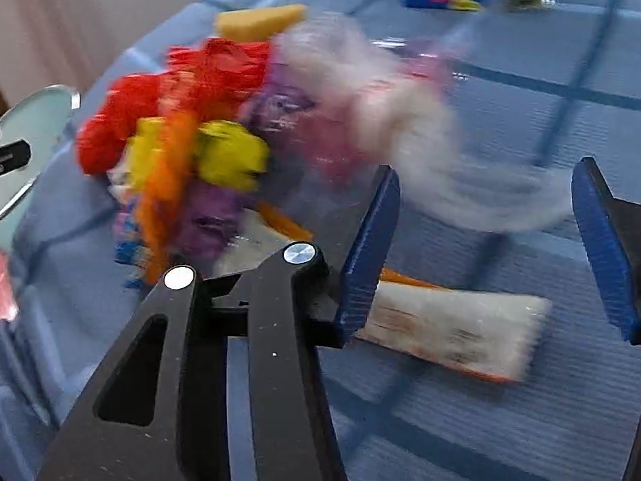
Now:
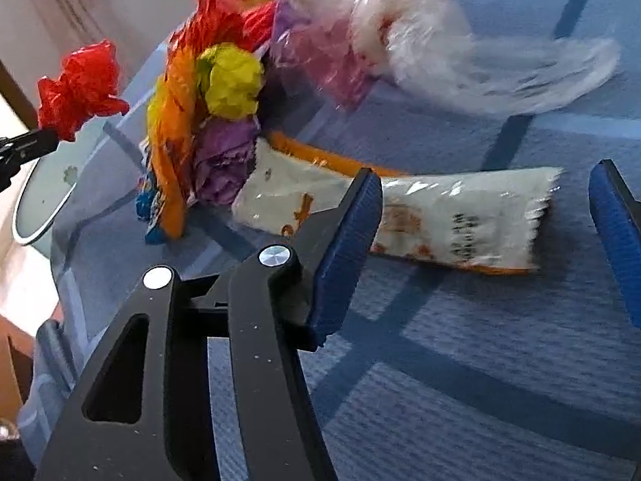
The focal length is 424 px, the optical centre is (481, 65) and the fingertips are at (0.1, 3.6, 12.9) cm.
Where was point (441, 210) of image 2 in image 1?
[435, 321]
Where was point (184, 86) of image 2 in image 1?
[181, 154]
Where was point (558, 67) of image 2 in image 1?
[541, 193]
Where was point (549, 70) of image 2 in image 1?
[533, 195]
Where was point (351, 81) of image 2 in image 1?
[345, 169]
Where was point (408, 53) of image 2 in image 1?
[406, 159]
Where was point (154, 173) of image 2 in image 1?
[140, 227]
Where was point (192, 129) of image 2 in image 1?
[183, 190]
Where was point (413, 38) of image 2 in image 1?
[413, 147]
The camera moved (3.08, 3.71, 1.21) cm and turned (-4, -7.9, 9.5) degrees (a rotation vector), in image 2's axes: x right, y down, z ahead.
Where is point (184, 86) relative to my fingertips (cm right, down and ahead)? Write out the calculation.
In image 1: (181, 154)
Lens distortion: large, but it mostly cancels out here
Without the rotation = (181, 154) rotated by (4, 7.9, -9.5) degrees = (279, 157)
Parallax in x = 279 − 184 = 95 px
Pixels from centre = 279 − 481 = -202 px
Depth = (focal length × move right − pixels from centre × move ahead) ÷ parallax = (424 × 3.08 − (-202) × 1.21) ÷ 95 = (1305.92 − (-244.42)) ÷ 95 = 1550.34 ÷ 95 = 16.3 cm
Right of the camera ≈ -13.9 cm
Down from the camera ≈ 1.0 cm
From the fingertips = (right, down, depth) − fingertips = (-13.9, 1.0, 16.3) − (0.1, 3.6, 12.9) = (-14.0, -2.6, 3.4) cm
Between the fingers? no
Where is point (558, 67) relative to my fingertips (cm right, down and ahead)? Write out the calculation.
In image 1: (541, 193)
Lens distortion: small
Without the rotation = (541, 193) rotated by (4, 7.9, -9.5) degrees = (619, 148)
Parallax in y = 148 − 67 = 81 px
Pixels from centre = 148 − 65 = 83 px
Depth = (focal length × move down − pixels from centre × move ahead) ÷ parallax = (424 × 3.71 − 83 × 1.21) ÷ 81 = (1573.04 − 100.43) ÷ 81 = 1472.61 ÷ 81 = 18.2 cm
Right of the camera = (x − centre x) × depth ÷ focal length = (558 − 481) × 18.2 ÷ 424 = 3.3 cm
Down from the camera = (y − centre y) × depth ÷ focal length = (67 − 65) × 18.2 ÷ 424 = 0.1 cm
From the fingertips = (right, down, depth) − fingertips = (3.3, 0.1, 18.2) − (0.1, 3.6, 12.9) = (3.2, -3.5, 5.3) cm
Between the fingers? no
